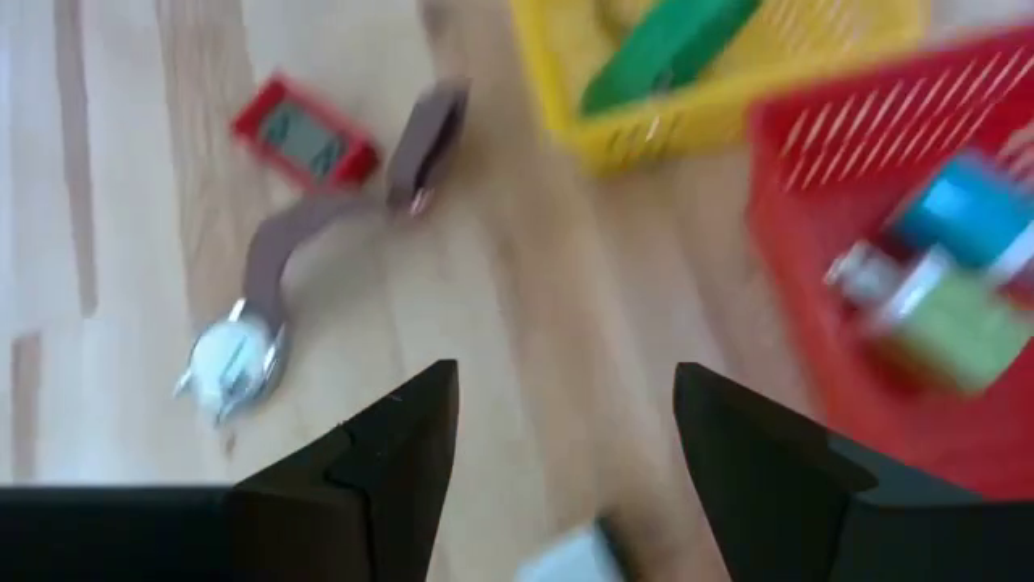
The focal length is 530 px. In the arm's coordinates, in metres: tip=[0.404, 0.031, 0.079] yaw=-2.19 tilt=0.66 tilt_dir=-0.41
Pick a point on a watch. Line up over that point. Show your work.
Watch: at (259, 350)
Going straight down, the gripper lands at: (585, 409)
Gap right in the image ≈ -0.128 m
Gap up in the image ≈ 0.023 m
Image right, in the arm's axes = (cos(yaw), sin(yaw)) = (cos(-2.19), sin(-2.19)) = (-0.580, -0.814)
Image up, in the arm's axes = (-sin(yaw), cos(yaw)) = (0.814, -0.580)
Move = gap right × image right + gap up × image up = -0.128 × (-0.580, -0.814) + 0.023 × (0.814, -0.580) = (0.093, 0.091) m
Goal = tip + move = (0.404, 0.031) + (0.093, 0.091) = (0.497, 0.122) m
Length of the move = √(0.093² + 0.091²) = 0.130 m
Already lined up (within 0.02 m)? 0.130 ≥ 0.02, so no
